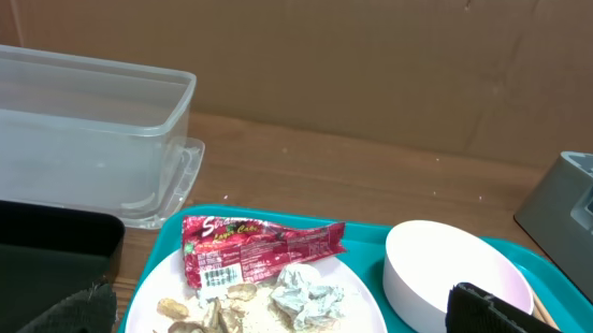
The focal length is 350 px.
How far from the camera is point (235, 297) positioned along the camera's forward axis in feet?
0.883

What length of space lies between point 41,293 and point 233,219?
154 millimetres

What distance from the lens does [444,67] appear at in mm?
569

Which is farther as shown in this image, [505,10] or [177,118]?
[505,10]

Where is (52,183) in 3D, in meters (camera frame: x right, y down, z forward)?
(-0.240, 0.016, 0.330)

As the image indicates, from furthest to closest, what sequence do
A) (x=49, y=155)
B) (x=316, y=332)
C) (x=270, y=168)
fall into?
1. (x=270, y=168)
2. (x=49, y=155)
3. (x=316, y=332)

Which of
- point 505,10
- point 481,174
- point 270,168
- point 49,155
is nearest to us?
point 49,155

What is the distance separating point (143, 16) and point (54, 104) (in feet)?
0.643

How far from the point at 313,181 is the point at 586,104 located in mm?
492

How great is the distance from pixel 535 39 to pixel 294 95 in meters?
0.380

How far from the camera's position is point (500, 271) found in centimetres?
31.8

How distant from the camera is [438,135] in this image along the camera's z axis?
0.626 m

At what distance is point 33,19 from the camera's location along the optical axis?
0.549 meters

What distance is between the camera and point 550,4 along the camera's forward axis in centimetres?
52.6

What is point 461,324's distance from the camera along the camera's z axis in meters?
0.090

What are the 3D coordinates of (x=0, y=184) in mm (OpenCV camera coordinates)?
(-289, 17, 326)

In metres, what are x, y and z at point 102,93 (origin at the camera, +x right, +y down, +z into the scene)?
(-0.250, -0.094, 0.440)

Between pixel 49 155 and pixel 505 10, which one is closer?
pixel 49 155

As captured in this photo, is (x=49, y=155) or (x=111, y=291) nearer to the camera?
(x=111, y=291)

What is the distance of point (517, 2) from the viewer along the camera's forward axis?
0.524 metres

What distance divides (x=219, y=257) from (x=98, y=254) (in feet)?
0.360

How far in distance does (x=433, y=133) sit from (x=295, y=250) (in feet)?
1.408

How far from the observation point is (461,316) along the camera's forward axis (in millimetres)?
90
